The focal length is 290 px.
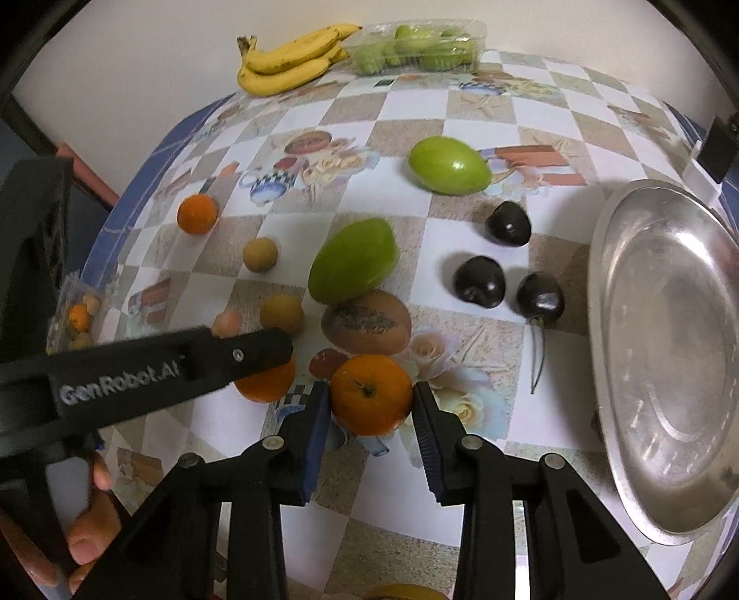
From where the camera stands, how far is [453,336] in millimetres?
143

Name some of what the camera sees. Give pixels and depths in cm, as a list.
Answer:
- orange (371, 395): 10.9 cm

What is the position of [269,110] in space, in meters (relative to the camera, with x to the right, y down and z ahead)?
(-0.139, -0.291, 0.303)

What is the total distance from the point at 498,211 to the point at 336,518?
0.624ft

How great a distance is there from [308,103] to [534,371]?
14.44 inches

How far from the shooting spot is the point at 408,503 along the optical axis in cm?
11.9

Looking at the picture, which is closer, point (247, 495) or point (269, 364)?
point (247, 495)

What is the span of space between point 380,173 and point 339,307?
0.366 ft

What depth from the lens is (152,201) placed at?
0.324 meters

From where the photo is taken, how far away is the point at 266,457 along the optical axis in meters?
0.069

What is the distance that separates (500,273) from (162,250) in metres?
0.332

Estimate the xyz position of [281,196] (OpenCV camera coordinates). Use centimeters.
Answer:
(-7.5, -10.4, 21.9)

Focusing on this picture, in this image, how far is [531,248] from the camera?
146 mm

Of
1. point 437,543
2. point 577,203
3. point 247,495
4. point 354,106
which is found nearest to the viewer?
point 247,495

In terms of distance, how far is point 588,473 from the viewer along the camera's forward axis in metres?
0.096

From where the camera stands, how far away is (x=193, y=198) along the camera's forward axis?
210 millimetres

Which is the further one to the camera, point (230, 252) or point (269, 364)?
point (230, 252)

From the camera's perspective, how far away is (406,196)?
182mm
